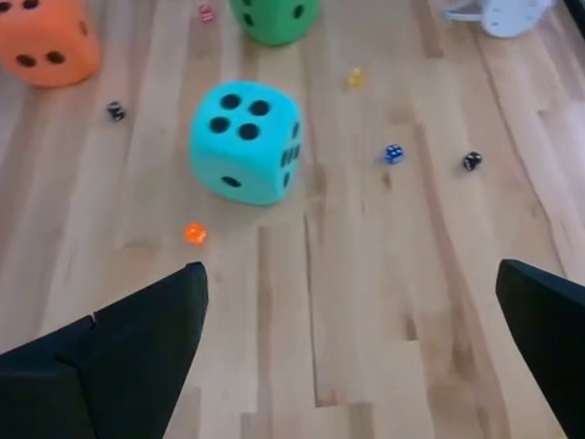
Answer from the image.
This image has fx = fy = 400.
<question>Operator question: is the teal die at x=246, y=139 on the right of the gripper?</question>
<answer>No</answer>
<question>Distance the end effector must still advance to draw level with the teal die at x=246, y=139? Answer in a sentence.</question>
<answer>Along where the gripper points, the separation between its tips and the teal die at x=246, y=139 is 220 millimetres.</answer>
